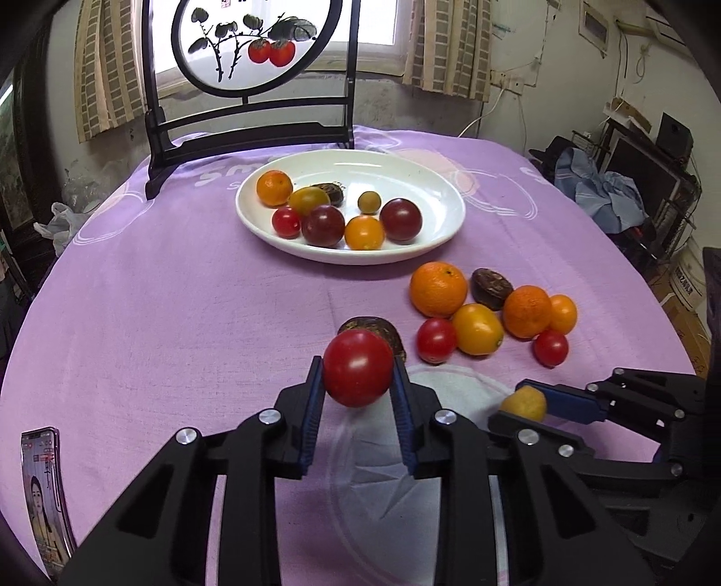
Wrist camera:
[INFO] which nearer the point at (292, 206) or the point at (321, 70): the point at (292, 206)
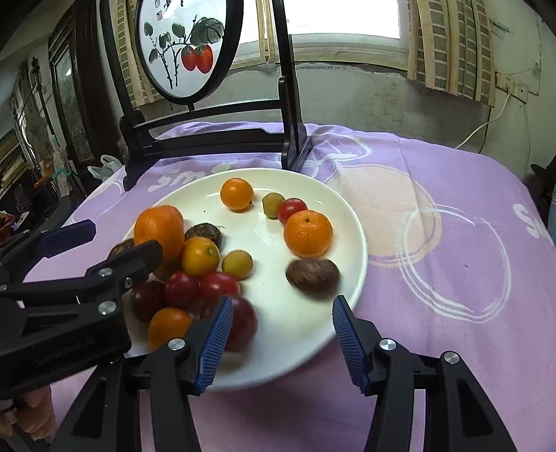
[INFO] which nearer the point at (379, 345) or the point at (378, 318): the point at (379, 345)
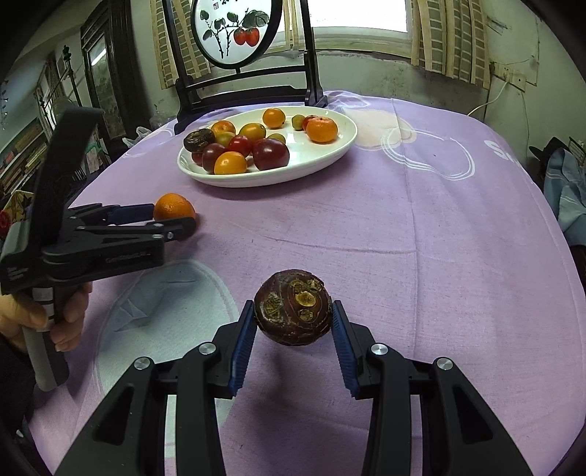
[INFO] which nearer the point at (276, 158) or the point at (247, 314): the point at (247, 314)
